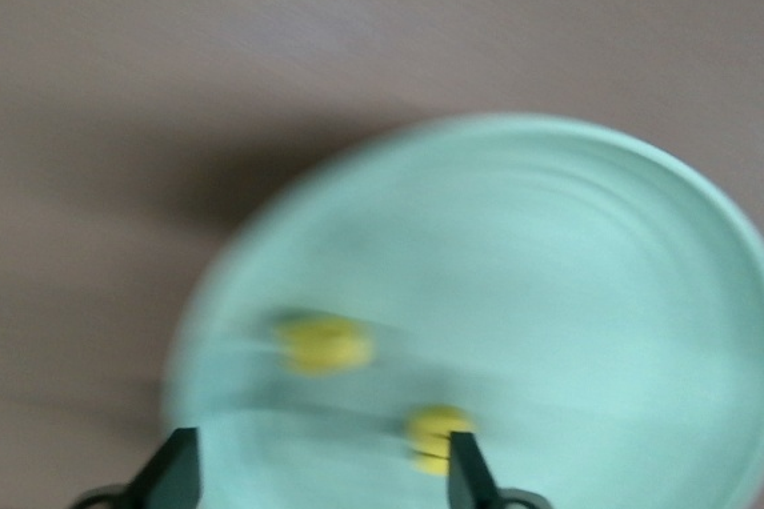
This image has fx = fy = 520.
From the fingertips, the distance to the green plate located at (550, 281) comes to 9 centimetres.
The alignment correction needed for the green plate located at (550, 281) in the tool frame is 8 centimetres right and 5 centimetres up.
